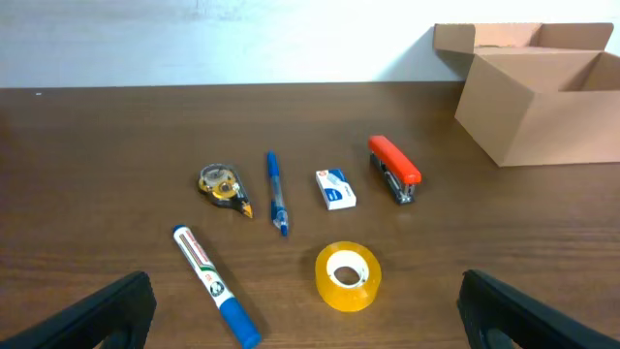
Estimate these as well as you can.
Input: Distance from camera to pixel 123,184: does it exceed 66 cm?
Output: No.
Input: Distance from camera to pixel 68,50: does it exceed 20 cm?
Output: Yes.
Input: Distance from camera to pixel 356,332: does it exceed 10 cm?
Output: Yes.
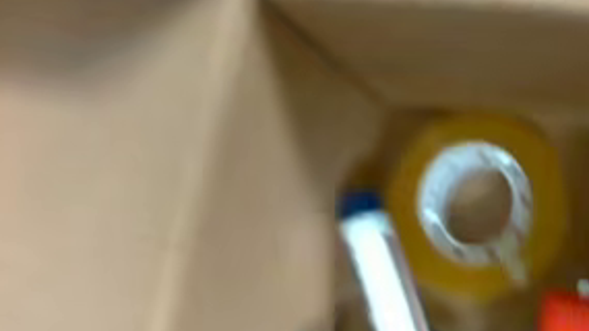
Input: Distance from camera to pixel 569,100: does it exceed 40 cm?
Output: No.
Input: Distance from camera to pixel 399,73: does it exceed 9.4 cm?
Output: Yes.
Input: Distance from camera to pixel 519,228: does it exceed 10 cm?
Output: Yes.
